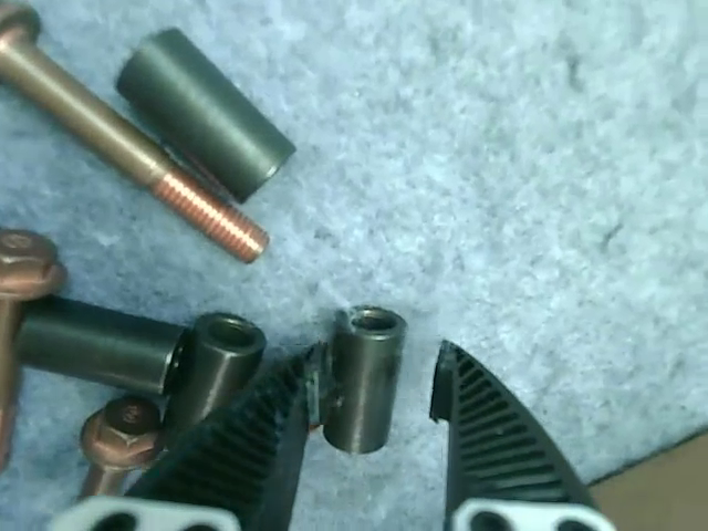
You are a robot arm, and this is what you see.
Tell me how wide the short dark sleeve at (365, 388) is. (in millimeters) No need to be exact.

15 millimeters

Tell me the actual length of the short dark sleeve at (365, 388).
A: 36 millimeters
B: 70 millimeters

A

